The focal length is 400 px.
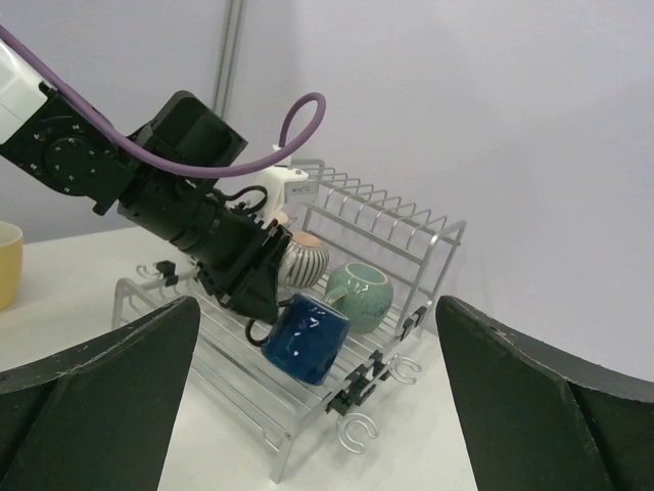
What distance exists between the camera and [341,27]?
0.770 meters

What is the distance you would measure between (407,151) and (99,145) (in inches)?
22.29

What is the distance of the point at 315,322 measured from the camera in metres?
0.443

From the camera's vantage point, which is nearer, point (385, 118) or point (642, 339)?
point (642, 339)

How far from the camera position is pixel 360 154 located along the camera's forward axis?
31.49 inches

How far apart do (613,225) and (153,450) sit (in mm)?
693

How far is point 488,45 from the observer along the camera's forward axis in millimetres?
642

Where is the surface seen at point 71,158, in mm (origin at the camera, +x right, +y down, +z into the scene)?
(-183, -65, 283)

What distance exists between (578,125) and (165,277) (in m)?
0.656

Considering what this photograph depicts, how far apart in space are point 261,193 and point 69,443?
33.6 cm

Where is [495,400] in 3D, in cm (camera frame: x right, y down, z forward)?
(4.2, 3.8, 10.0)

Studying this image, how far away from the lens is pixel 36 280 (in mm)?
597

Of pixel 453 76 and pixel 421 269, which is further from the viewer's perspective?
pixel 453 76

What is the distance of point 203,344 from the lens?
575mm

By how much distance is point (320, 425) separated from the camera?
498 mm

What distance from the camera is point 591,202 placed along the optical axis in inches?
23.95

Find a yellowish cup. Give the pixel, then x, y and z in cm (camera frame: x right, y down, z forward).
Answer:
(8, 261), at (-40.7, 1.6, 50.6)
